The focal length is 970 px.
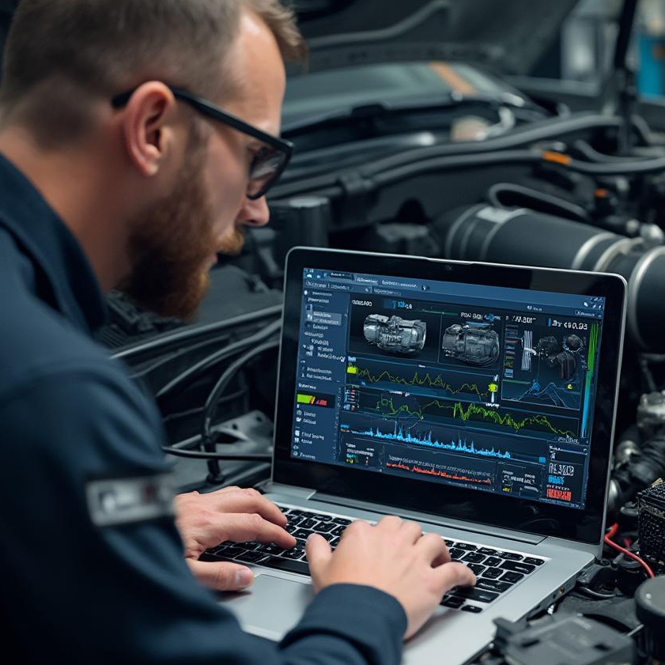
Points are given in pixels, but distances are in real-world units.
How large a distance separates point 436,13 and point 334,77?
0.35 meters

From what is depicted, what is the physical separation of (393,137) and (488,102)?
0.34 meters

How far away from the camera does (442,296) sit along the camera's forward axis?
1141mm

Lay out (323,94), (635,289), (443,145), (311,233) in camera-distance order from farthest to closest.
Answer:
(323,94)
(443,145)
(311,233)
(635,289)

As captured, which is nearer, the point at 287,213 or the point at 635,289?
the point at 635,289

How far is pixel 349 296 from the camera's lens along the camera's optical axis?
1.19 meters

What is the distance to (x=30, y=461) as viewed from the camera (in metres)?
0.59

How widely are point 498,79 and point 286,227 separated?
1343mm

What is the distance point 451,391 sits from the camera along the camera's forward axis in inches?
44.3

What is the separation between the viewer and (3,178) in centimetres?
75

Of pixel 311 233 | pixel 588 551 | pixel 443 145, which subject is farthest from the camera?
pixel 443 145

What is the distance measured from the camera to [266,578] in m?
1.03

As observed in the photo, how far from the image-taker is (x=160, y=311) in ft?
3.01

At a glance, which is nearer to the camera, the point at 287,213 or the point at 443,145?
the point at 287,213

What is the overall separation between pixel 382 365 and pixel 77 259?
478 millimetres

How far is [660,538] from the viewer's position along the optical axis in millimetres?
1021

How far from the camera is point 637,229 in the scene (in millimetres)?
1709

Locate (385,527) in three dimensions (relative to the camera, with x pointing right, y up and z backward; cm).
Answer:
(5, -19, -93)

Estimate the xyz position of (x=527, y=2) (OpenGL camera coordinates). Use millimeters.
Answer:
(512, 863, -2548)

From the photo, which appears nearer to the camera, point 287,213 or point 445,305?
point 445,305

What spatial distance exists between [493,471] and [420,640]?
0.28 m

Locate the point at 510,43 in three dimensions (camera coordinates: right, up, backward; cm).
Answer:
(50, 81, -273)

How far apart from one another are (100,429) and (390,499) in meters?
0.62
